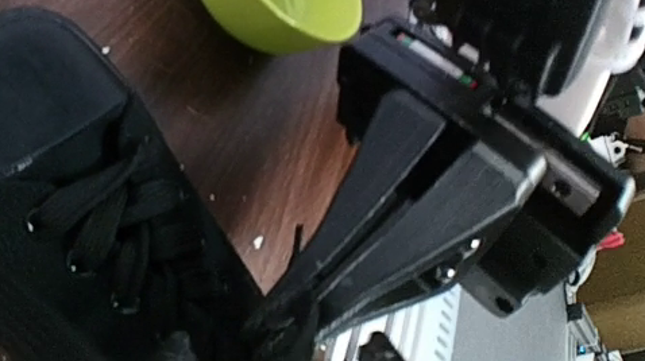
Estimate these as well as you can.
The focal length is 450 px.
Q1. Would a sideways shift to the camera's left take the gripper away from or toward the black shoe?
A1. Toward

Q2. Would moving the gripper right in the camera's view bring it closer to the black shoe?
A2. No

